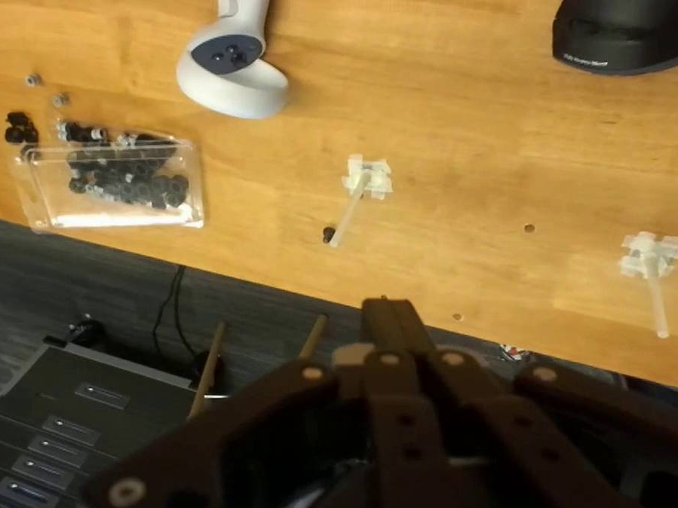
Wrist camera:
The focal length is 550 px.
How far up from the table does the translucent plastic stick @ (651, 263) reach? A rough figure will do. 9 centimetres
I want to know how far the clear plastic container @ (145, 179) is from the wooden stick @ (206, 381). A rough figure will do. 144 centimetres
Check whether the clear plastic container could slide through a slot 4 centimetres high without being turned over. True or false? True
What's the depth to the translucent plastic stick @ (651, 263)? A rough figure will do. 48 centimetres
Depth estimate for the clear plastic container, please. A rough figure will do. 63 centimetres
